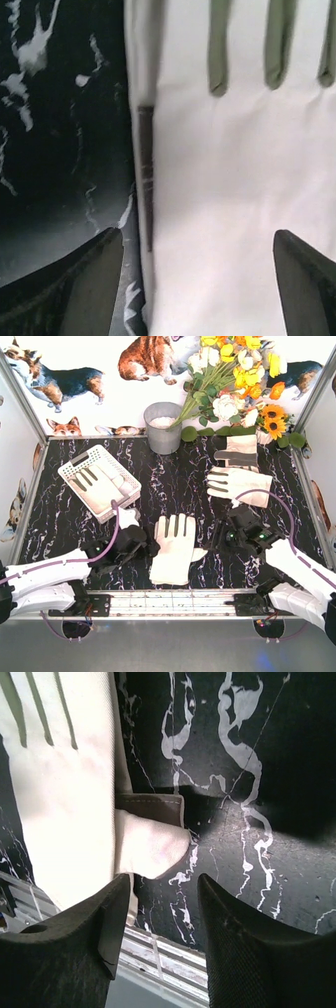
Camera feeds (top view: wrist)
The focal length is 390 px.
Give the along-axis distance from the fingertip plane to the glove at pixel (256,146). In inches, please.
3.0
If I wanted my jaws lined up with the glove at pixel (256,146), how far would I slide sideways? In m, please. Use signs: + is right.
+0.032
